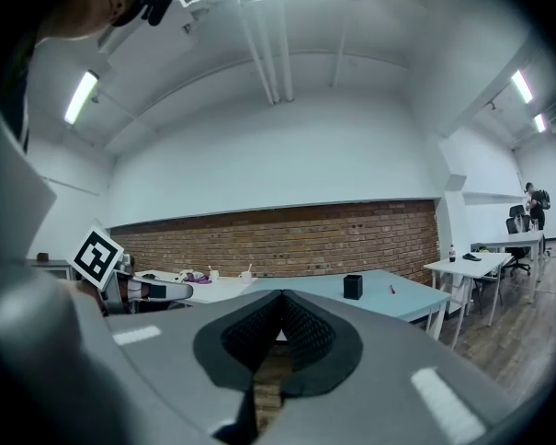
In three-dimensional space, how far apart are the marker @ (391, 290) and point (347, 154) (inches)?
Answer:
About 45.6in.
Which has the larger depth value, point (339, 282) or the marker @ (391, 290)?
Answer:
Point (339, 282) lies farther out.
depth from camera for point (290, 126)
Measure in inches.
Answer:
Approximately 50.6in.
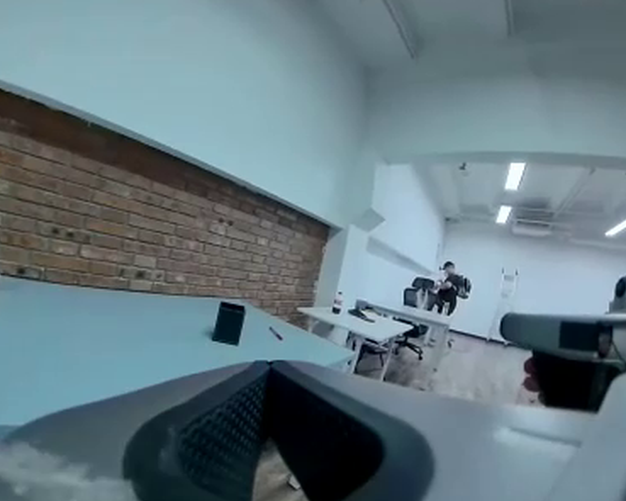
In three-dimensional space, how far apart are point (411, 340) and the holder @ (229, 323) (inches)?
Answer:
About 147.0in.
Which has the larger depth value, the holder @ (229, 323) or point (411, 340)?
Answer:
Point (411, 340) lies farther out.
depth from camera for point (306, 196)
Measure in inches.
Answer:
Approximately 64.4in.
